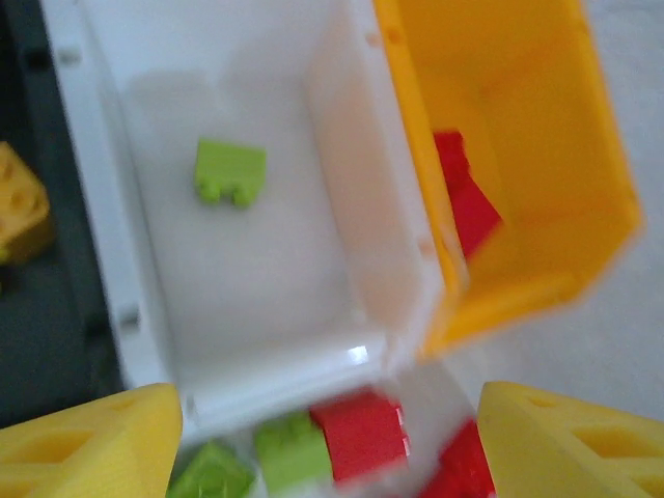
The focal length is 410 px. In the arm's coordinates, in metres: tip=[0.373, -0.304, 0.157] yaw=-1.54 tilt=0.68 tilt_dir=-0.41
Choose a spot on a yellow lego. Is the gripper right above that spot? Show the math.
Yellow lego: pixel (19, 209)
Going straight down, the gripper lands at: (259, 361)
Gap right in the image ≈ -0.094 m
Gap up in the image ≈ 0.061 m
Image right, in the arm's axes = (cos(yaw), sin(yaw)) = (cos(-1.54), sin(-1.54)) = (0.031, -1.000)
Image up, in the arm's axes = (-sin(yaw), cos(yaw)) = (1.000, 0.031)
Move = gap right × image right + gap up × image up = -0.094 × (0.031, -1.000) + 0.061 × (1.000, 0.031) = (0.058, 0.096) m
New position = tip + move = (0.373, -0.304) + (0.058, 0.096) = (0.431, -0.208) m
Distance to move = √(0.058² + 0.096²) = 0.112 m
Lined up (within 0.02 m)? 0.112 ≥ 0.02, so no
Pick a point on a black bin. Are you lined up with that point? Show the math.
Black bin: pixel (42, 341)
Going straight down, the gripper lands at: (259, 361)
Gap right in the image ≈ -0.094 m
Gap up in the image ≈ 0.008 m
Image right, in the arm's axes = (cos(yaw), sin(yaw)) = (cos(-1.54), sin(-1.54)) = (0.031, -1.000)
Image up, in the arm's axes = (-sin(yaw), cos(yaw)) = (1.000, 0.031)
Move = gap right × image right + gap up × image up = -0.094 × (0.031, -1.000) + 0.008 × (1.000, 0.031) = (0.005, 0.094) m
New position = tip + move = (0.373, -0.304) + (0.005, 0.094) = (0.378, -0.210) m
Distance to move = √(0.005² + 0.094²) = 0.094 m
Lined up (within 0.02 m)? 0.094 ≥ 0.02, so no
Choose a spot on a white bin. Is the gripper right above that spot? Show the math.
White bin: pixel (353, 239)
Going straight down, the gripper lands at: (259, 361)
Gap right in the image ≈ 0.051 m
Gap up in the image ≈ 0.059 m
Image right, in the arm's axes = (cos(yaw), sin(yaw)) = (cos(-1.54), sin(-1.54)) = (0.031, -1.000)
Image up, in the arm's axes = (-sin(yaw), cos(yaw)) = (1.000, 0.031)
Move = gap right × image right + gap up × image up = 0.051 × (0.031, -1.000) + 0.059 × (1.000, 0.031) = (0.061, -0.049) m
New position = tip + move = (0.373, -0.304) + (0.061, -0.049) = (0.434, -0.353) m
Distance to move = √(0.061² + (-0.049)²) = 0.078 m
Lined up (within 0.02 m)? 0.078 ≥ 0.02, so no
